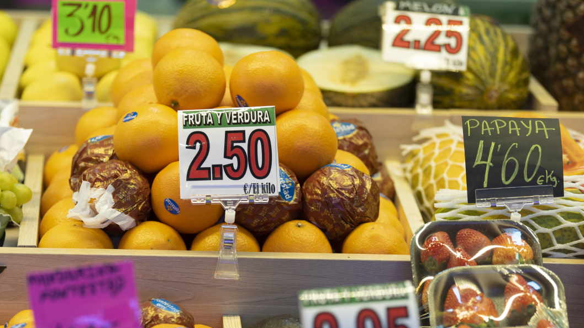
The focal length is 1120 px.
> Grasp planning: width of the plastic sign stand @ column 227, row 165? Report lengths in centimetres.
Somewhere near 10.4 centimetres.
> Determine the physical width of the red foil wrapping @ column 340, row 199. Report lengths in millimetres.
81 millimetres wide.
